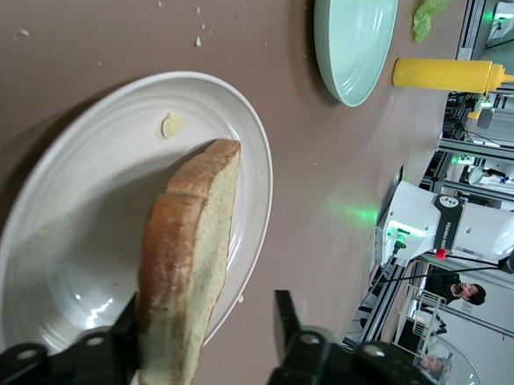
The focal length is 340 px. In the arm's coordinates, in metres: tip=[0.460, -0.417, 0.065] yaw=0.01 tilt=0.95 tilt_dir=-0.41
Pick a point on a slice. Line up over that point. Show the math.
Slice: at (182, 275)
Spot straight below the gripper: (130, 256)
Offset right in the picture ~ -0.028 m (measured parallel to the ground, though from here the point appears right of the landing spot)
Offset up in the picture ~ 0.044 m (measured parallel to the ground, though from here the point appears below the landing spot)
Picture right, in the arm's axes = (cos(yaw), sin(yaw)) = (cos(0.01), sin(0.01)) = (1.000, 0.010)
Picture up, in the arm's axes = (-sin(yaw), cos(yaw)) = (-0.010, 1.000)
Move = offset right * picture right + offset up * picture up = -0.028 * (1.000, 0.010) + 0.044 * (-0.010, 1.000) = (-0.028, 0.044) m
Goal = tip + move = (0.460, -0.417) + (-0.028, 0.044) = (0.432, -0.373) m
Length of the move = sqrt((-0.028)**2 + 0.044**2) = 0.052 m
Lined up already (within 0.02 m)? 0.052 >= 0.02, so no
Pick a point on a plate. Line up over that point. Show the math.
Plate: at (66, 265)
Spot straight below the gripper: (130, 256)
Offset right in the picture ~ -0.036 m
Offset up in the picture ~ 0.016 m (measured parallel to the ground, though from here the point appears below the landing spot)
Picture right, in the arm's axes = (cos(yaw), sin(yaw)) = (cos(0.01), sin(0.01)) = (1.000, 0.010)
Picture up, in the arm's axes = (-sin(yaw), cos(yaw)) = (-0.010, 1.000)
Move = offset right * picture right + offset up * picture up = -0.036 * (1.000, 0.010) + 0.016 * (-0.010, 1.000) = (-0.036, 0.016) m
Goal = tip + move = (0.460, -0.417) + (-0.036, 0.016) = (0.424, -0.401) m
Length of the move = sqrt((-0.036)**2 + 0.016**2) = 0.039 m
Lined up already (within 0.02 m)? 0.039 >= 0.02, so no
